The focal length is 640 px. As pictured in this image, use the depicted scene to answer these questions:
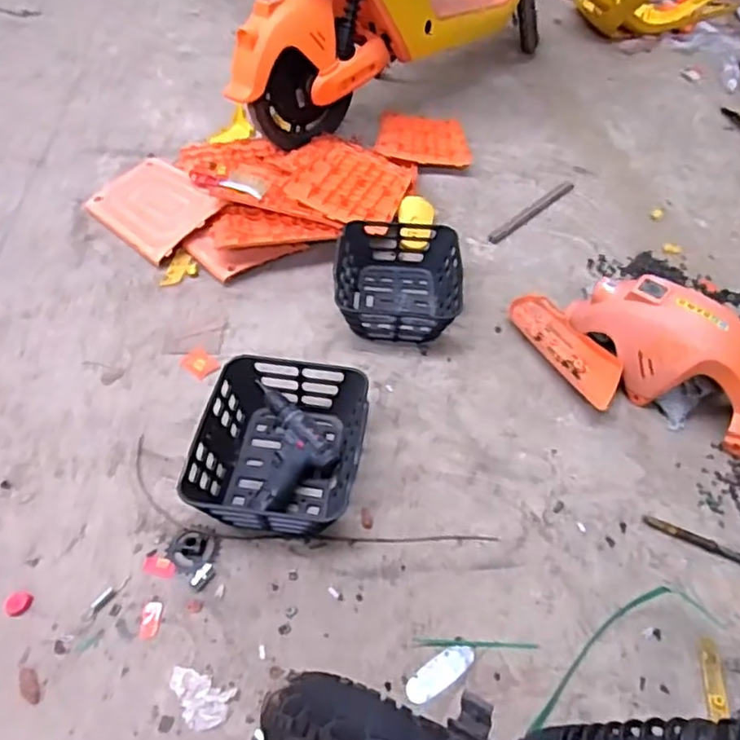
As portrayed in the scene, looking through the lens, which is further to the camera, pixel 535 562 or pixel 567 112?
pixel 567 112

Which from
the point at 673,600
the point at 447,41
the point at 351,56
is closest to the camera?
the point at 673,600

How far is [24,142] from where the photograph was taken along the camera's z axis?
79.83 inches

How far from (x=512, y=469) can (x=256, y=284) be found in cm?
78.0

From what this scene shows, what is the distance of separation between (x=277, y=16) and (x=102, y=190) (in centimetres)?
69.1

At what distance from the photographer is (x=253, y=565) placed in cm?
107.5

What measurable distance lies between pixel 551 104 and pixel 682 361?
62.75 inches

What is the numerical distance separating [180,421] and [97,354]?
11.67 inches

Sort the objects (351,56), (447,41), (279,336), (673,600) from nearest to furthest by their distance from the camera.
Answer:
(673,600) → (279,336) → (351,56) → (447,41)

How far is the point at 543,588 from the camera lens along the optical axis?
107.6 cm

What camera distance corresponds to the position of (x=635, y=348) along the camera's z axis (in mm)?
1324

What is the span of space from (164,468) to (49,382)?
36.0 centimetres

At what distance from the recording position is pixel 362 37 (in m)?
1.982

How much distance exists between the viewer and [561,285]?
1.669 metres

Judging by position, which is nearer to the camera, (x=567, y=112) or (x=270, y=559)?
(x=270, y=559)

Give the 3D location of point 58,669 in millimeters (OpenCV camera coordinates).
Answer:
(-459, 442, 950)

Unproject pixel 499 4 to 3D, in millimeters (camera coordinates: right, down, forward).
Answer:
(507, -1433, 2470)

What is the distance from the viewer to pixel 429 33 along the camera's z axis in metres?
2.112

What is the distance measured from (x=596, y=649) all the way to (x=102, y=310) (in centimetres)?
126.4

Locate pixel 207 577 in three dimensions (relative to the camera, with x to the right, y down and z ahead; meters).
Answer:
(-0.266, 0.340, 1.050)

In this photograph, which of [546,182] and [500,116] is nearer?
[546,182]

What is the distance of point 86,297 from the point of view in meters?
1.552

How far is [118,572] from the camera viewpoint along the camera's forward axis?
1060 mm
